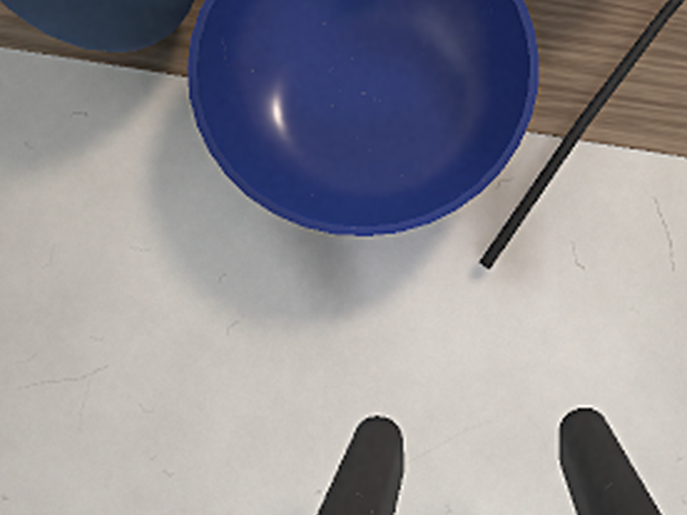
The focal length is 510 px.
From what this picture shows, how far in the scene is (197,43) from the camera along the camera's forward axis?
0.610 feet

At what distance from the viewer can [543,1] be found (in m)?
0.198

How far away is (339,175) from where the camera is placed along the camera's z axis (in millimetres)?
199

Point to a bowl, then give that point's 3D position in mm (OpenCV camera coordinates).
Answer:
[362,70], at (11, -72, 204)

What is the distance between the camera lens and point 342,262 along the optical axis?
19.9cm

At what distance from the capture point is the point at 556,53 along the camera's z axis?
193 mm
